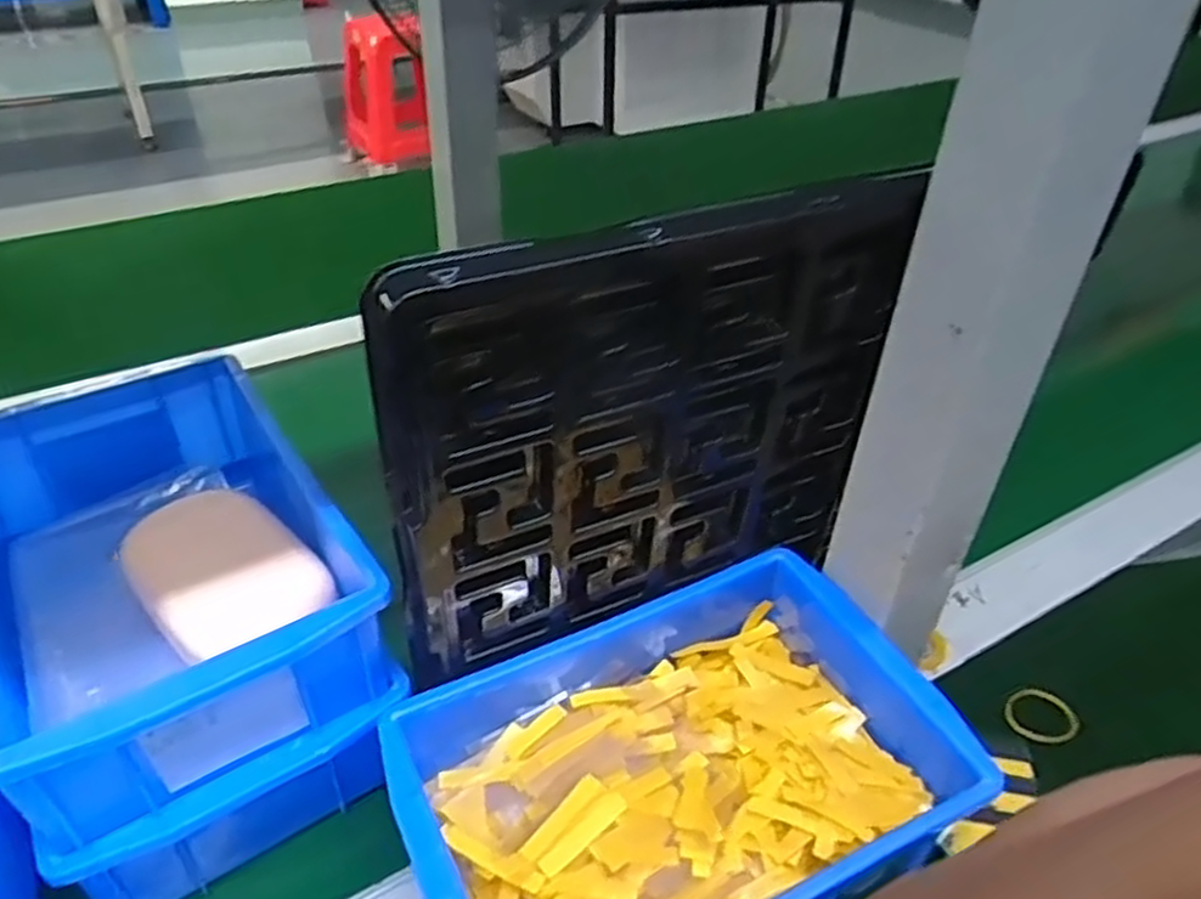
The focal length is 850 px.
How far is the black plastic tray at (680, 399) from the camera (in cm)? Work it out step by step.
Edges: (361, 311), (924, 203)
True size ≈ 20.8 cm
Apparent size = √((924 − 361)² + (311 − 203)²) = 573 px
Depth = focal length × true size / apparent size = 850 × 20.8 / 573 = 30.9 cm
